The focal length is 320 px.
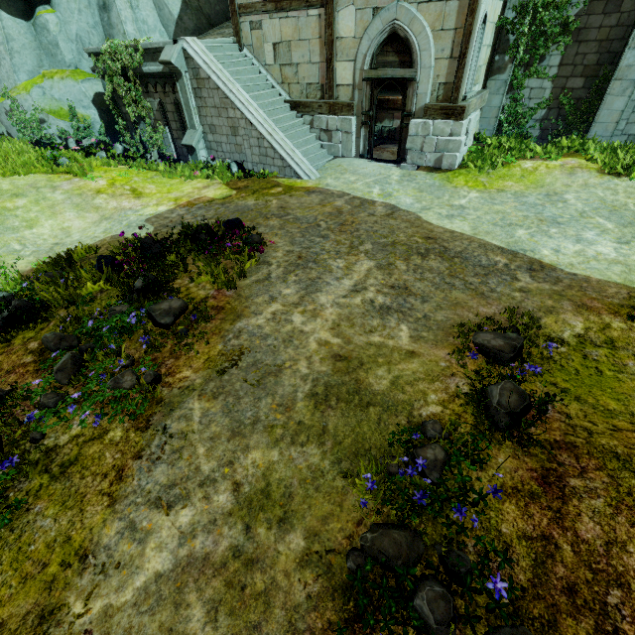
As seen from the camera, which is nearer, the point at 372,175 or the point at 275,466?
the point at 275,466

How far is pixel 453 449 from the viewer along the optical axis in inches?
130

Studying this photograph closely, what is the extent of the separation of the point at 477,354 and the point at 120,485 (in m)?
4.52

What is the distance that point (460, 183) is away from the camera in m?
9.85

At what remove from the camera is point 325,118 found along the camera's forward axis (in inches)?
456

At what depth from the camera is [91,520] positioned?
308cm

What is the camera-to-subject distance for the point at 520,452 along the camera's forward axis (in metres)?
3.32

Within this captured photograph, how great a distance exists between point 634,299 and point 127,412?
26.0 feet

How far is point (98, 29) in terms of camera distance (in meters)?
14.3

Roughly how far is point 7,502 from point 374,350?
14.7 feet

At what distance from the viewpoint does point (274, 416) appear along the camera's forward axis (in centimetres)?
388

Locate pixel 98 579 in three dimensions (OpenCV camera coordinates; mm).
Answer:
(-1877, 2252, 2725)

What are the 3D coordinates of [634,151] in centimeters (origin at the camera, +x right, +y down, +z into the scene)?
(937, -491, 938)

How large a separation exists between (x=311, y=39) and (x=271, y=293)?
1013 cm

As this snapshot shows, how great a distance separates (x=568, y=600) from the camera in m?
2.34

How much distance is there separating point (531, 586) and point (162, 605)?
9.58 ft

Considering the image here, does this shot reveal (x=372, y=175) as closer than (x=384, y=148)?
Yes

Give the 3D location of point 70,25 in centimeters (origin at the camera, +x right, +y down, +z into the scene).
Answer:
(-1088, -1290, 1402)

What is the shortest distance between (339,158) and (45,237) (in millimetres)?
9708

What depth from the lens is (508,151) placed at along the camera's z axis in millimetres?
10734

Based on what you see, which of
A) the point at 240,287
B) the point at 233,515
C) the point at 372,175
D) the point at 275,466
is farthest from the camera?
the point at 372,175

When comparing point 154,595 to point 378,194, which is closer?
point 154,595

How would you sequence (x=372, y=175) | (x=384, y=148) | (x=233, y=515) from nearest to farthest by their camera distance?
(x=233, y=515) < (x=372, y=175) < (x=384, y=148)
